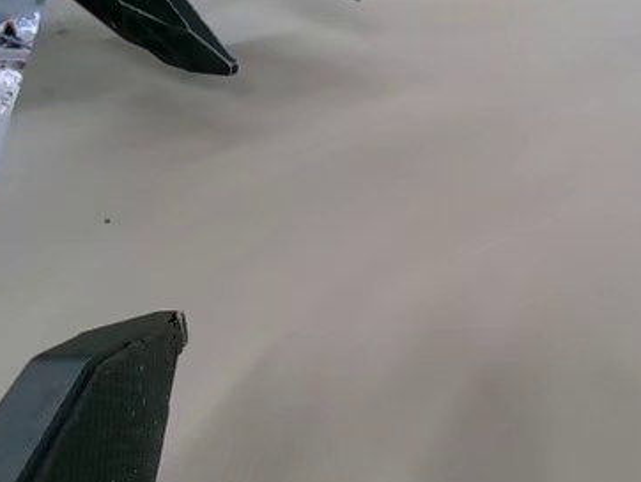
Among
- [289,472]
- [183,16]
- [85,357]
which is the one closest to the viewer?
[85,357]

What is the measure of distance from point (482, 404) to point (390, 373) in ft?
0.074

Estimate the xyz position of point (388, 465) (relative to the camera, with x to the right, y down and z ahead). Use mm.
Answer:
(14, 45, 138)

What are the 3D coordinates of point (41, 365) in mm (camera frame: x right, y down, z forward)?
(-29, 13, 76)

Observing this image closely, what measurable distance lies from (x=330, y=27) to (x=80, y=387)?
30.2 centimetres

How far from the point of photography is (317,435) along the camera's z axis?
0.475 ft

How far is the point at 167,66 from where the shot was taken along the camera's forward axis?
0.302 metres

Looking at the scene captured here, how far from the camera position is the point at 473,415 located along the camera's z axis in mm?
147

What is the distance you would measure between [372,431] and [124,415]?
7.5 centimetres

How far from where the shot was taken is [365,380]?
0.516 feet

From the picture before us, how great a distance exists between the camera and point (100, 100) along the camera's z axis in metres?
0.275

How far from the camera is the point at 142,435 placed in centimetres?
8.7

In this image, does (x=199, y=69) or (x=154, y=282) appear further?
(x=199, y=69)

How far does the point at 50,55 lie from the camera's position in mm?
308

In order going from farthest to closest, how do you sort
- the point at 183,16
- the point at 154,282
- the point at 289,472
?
the point at 183,16, the point at 154,282, the point at 289,472

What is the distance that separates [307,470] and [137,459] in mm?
60

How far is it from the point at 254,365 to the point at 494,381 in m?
0.055

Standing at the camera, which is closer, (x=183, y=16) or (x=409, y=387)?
(x=409, y=387)

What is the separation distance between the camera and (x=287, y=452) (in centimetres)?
14.1

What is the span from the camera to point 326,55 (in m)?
0.319

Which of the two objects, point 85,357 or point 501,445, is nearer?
point 85,357

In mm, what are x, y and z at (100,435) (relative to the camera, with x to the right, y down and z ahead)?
(-23, 20, 74)
